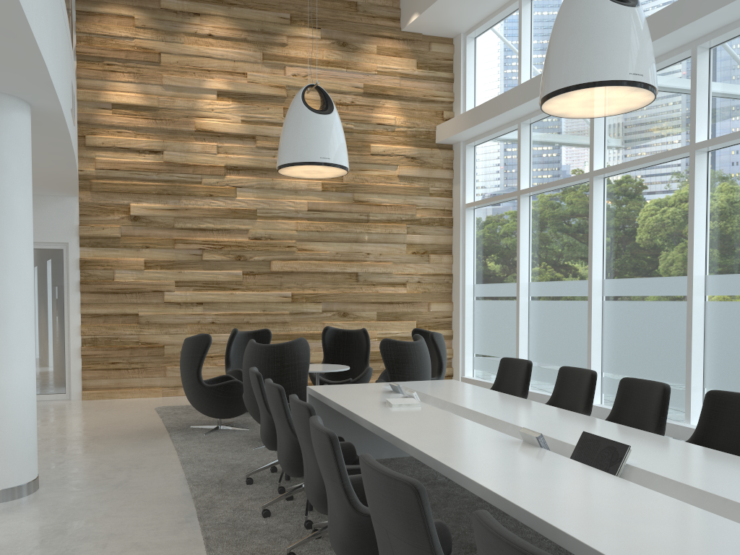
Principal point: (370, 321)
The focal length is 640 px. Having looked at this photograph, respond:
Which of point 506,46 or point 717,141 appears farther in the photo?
point 506,46

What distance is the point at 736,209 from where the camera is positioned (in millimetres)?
6549

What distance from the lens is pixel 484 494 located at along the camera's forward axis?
109 inches

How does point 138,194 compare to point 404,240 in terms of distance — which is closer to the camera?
point 138,194

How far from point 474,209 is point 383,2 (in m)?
3.84

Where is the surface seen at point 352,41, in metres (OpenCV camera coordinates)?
(-0.30, -4.73, 10.82)

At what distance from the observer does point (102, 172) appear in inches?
384

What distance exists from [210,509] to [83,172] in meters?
6.94

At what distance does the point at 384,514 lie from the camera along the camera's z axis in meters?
2.21

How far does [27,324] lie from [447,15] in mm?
8352

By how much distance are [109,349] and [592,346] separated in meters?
7.07

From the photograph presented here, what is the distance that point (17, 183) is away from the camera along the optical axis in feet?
16.2

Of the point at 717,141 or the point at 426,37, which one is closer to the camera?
the point at 717,141

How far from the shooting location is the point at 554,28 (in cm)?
497

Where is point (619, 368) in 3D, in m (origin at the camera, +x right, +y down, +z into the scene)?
(3.17, 0.60, 8.13)

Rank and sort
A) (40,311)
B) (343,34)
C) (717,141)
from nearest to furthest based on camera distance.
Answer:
(717,141) < (40,311) < (343,34)

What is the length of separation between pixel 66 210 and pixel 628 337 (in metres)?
8.19

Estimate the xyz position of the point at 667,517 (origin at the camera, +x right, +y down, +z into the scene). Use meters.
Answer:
(1.10, 0.73, 2.38)

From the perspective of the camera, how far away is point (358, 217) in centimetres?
1096

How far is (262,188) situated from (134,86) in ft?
8.01

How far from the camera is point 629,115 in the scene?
791 centimetres

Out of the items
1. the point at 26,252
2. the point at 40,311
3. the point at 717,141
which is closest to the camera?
the point at 26,252

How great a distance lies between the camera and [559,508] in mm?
2481
